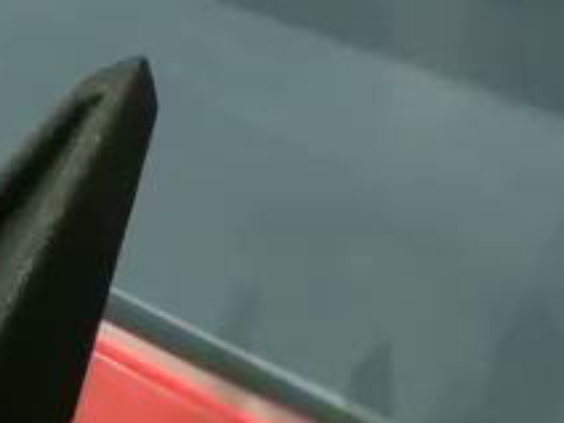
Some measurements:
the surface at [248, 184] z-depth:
257 mm
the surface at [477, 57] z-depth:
283 mm
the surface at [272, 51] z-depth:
296 mm
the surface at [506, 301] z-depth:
218 mm
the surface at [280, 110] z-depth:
276 mm
